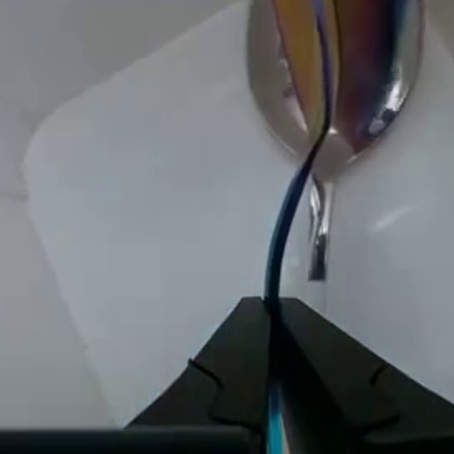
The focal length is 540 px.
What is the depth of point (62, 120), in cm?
15.5
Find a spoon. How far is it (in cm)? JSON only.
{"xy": [391, 38], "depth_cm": 11.1}
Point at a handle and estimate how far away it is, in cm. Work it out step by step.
Position in the image: (322, 189)
Edge pixels: (314, 281), (322, 182)
Size in the image = √((322 - 314)² + (281 - 182)²) = 99 px
Physical size ≈ 2.4 cm
Distance from the camera = focal length × physical size / size in the image = 540 × 2.4 / 99 = 13.1 cm
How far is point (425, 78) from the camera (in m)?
0.124
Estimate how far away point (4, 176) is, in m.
0.149
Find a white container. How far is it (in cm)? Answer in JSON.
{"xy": [42, 149], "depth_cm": 15.7}
